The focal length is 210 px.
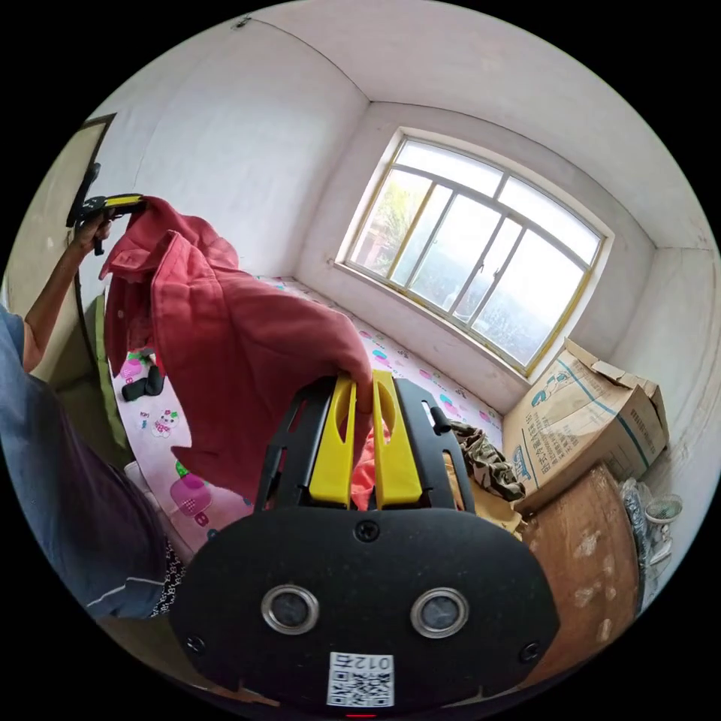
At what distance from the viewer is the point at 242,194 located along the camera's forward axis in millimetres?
1602

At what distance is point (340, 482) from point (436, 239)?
2.905 metres

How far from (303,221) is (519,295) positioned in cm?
300.8

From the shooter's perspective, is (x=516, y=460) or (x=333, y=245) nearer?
(x=516, y=460)

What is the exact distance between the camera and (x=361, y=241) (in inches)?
107.26

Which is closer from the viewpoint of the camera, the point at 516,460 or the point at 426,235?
the point at 516,460

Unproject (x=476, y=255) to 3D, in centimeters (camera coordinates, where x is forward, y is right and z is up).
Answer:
(213.5, 137.3, 132.1)

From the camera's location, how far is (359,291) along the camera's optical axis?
269.4cm

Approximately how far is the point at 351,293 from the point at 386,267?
23.56 inches

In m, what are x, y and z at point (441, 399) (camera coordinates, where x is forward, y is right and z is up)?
(1.998, 0.786, -0.337)

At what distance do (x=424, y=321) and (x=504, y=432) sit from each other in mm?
1571

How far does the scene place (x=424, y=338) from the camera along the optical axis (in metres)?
2.512

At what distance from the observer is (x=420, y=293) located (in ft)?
8.648

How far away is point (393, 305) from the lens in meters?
2.552

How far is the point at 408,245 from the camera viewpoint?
2465 millimetres

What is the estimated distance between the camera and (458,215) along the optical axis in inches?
80.86

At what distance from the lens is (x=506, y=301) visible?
84.09 inches

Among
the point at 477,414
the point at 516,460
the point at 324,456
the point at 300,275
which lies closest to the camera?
the point at 324,456

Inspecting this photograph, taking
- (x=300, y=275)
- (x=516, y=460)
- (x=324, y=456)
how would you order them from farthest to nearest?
(x=300, y=275) → (x=516, y=460) → (x=324, y=456)

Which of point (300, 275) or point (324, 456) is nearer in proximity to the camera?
point (324, 456)

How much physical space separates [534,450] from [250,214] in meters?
3.550

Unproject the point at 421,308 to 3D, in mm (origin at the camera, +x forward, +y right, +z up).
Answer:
(2471, 719, 696)

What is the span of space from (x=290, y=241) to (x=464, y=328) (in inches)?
104.57
